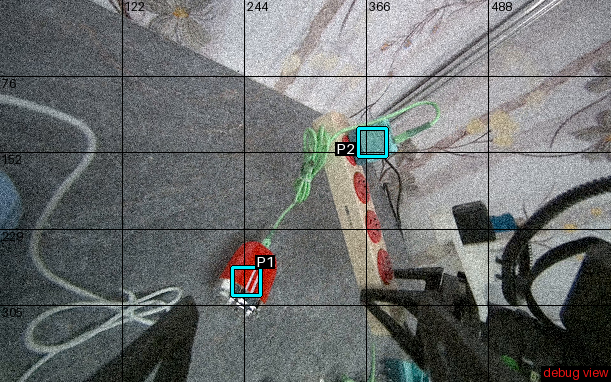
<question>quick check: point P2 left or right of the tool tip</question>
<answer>Right.</answer>
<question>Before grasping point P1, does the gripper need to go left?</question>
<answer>Yes.</answer>
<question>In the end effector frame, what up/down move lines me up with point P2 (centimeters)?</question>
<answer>2.3 centimetres up.</answer>
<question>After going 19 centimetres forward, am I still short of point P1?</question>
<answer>No.</answer>
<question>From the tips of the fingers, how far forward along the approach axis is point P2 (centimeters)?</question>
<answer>17.4 centimetres.</answer>
